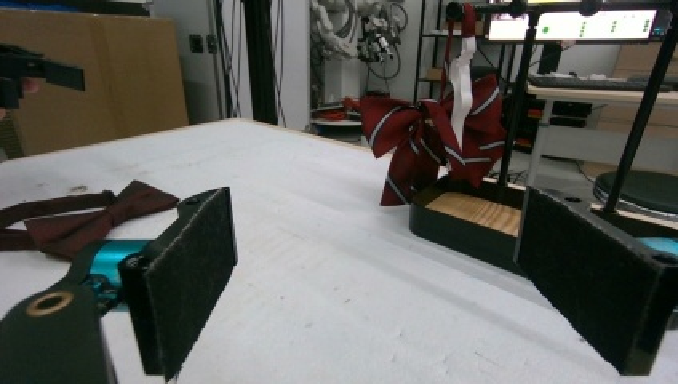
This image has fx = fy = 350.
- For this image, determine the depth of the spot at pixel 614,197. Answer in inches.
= 11.4
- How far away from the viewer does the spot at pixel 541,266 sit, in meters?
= 0.090
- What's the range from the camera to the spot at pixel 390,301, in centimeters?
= 23.4
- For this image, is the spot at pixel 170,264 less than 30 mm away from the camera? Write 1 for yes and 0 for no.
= 0
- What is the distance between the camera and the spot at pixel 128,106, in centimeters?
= 171.4
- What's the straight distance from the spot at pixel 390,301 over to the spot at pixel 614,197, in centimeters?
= 21.5
